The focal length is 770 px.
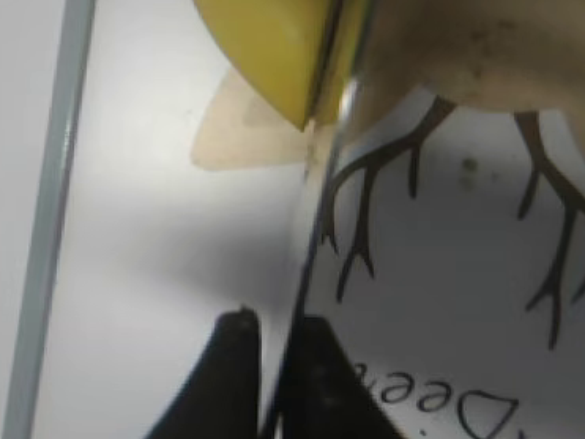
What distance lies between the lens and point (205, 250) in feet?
0.648

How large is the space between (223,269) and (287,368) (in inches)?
3.78

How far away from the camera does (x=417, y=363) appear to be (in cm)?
19.9

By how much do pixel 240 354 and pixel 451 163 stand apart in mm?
100

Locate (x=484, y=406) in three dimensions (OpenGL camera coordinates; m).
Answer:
(0.048, -0.046, -0.200)

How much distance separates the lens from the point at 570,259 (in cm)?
19.0

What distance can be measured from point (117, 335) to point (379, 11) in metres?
0.106

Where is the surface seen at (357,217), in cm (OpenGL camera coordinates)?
(1.6, 0.1, -19.2)

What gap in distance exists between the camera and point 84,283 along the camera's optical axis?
202 millimetres

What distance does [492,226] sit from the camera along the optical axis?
0.190 metres

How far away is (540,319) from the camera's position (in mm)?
194

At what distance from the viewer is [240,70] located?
0.172 m

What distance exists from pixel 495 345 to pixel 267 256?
6.0cm

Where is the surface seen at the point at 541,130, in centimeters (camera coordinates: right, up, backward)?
(5.8, 2.1, -18.4)

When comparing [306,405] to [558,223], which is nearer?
[306,405]

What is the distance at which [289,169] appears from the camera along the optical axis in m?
0.191

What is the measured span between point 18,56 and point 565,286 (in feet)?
0.485

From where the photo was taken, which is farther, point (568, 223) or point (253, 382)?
point (568, 223)

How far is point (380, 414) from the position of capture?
0.092 m

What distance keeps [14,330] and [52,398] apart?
21 millimetres

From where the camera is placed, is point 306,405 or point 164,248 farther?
point 164,248
